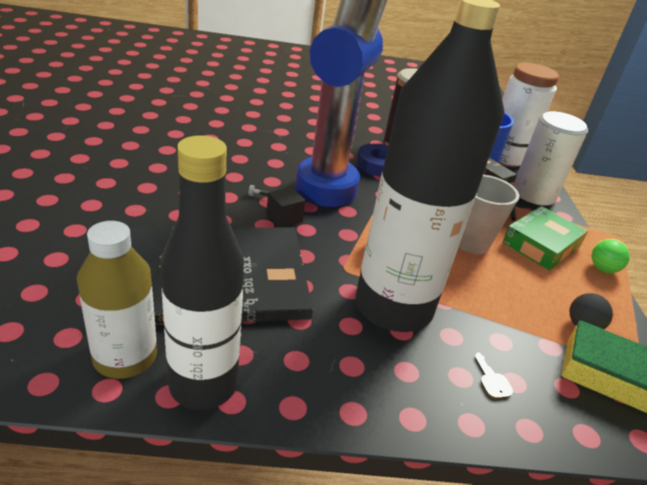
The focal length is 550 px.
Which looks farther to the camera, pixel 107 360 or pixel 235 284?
pixel 107 360

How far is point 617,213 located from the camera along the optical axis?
97.98 inches

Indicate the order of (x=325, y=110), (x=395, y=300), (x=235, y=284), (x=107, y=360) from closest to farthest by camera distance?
(x=235, y=284)
(x=107, y=360)
(x=395, y=300)
(x=325, y=110)

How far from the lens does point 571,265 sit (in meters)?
0.70

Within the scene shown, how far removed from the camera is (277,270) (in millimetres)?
595

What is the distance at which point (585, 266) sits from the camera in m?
0.70

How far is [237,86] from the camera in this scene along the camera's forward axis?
1.02 m

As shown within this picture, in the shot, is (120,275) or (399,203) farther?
(399,203)

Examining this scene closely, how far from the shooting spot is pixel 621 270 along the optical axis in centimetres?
67.6

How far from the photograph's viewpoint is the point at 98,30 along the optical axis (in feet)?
3.81

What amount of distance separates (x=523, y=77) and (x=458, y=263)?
338mm

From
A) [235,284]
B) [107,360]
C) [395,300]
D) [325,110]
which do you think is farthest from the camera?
[325,110]

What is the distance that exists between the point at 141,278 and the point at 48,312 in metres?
0.16

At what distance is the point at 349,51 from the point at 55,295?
401mm

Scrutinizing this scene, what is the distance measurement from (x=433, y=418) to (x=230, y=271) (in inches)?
9.18

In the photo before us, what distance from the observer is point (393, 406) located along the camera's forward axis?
489 millimetres

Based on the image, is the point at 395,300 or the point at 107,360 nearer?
the point at 107,360

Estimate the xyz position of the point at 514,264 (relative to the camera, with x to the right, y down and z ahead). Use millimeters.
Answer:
(237, 28, 682)

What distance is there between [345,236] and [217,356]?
0.30m

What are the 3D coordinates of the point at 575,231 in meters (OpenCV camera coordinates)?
(0.325, -0.014, 0.709)

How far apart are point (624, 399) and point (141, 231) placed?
0.53 metres

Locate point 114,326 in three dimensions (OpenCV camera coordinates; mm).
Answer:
(-167, 67, 438)

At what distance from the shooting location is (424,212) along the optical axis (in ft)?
1.56
